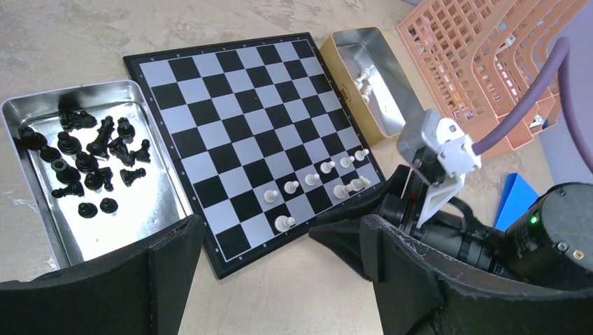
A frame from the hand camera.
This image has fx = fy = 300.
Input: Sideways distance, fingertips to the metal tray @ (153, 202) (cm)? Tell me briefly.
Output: 15.5 cm left, more or less.
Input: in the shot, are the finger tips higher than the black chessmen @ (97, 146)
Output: No.
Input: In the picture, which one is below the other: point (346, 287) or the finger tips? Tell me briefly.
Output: Point (346, 287) appears below the finger tips in the picture.
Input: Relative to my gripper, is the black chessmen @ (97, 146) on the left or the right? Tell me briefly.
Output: Looks like left.
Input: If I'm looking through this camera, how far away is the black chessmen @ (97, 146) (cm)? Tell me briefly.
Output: About 31.1 cm.
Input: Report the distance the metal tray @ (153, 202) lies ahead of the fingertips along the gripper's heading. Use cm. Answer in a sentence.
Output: That'd be 11.5 cm.
